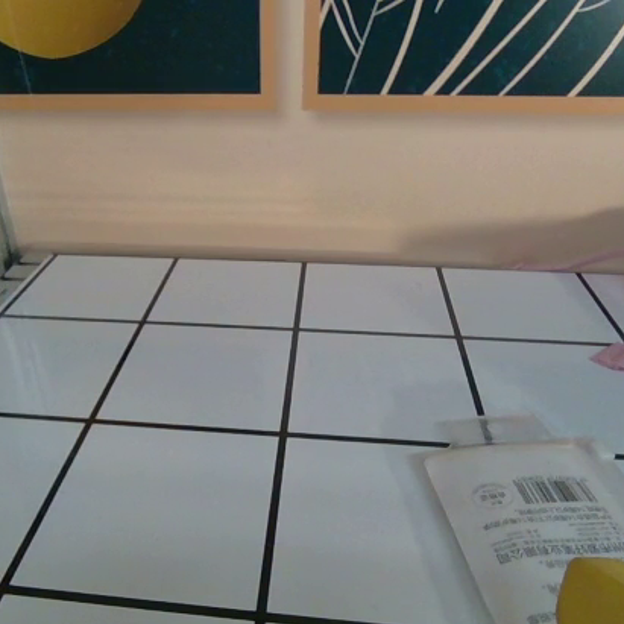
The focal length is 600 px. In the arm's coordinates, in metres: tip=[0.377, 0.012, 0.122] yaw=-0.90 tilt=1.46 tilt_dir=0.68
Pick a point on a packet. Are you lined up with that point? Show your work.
Packet: pixel (524, 547)
Spot straight below the gripper: below the picture
Offset right in the picture ~ 0.101 m
Offset up in the picture ~ 0.096 m
Picture right, in the arm's axes = (cos(yaw), sin(yaw)) = (cos(-0.90), sin(-0.90)) = (0.622, -0.783)
Picture up, in the arm's axes = (-sin(yaw), cos(yaw)) = (0.783, 0.622)
Move = offset right * picture right + offset up * picture up = 0.101 * (0.622, -0.783) + 0.096 * (0.783, 0.622) = (0.138, -0.019) m
Target = tip + move = (0.377, 0.012) + (0.138, -0.019) = (0.515, -0.007) m
Distance to move = sqrt(0.138**2 + (-0.019)**2) = 0.139 m
Lined up (within 0.02 m)? 0.139 >= 0.02, so no
